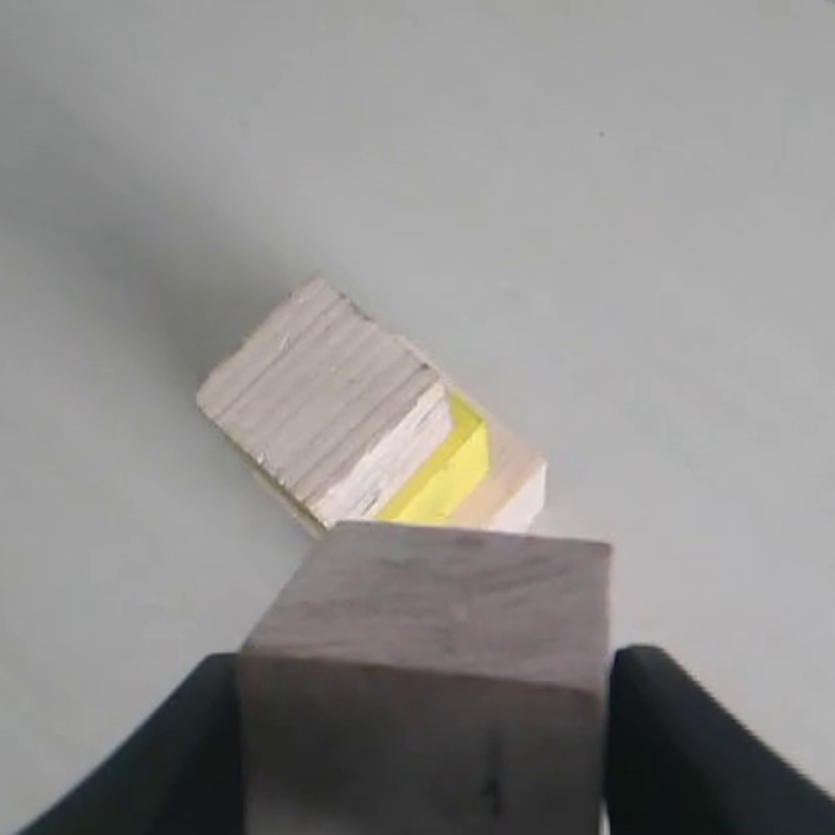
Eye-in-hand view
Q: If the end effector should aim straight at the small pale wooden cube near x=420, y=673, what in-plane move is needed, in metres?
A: 0.002 metres to the left; 0.019 metres up
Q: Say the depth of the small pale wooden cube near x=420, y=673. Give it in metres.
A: about 0.098 metres
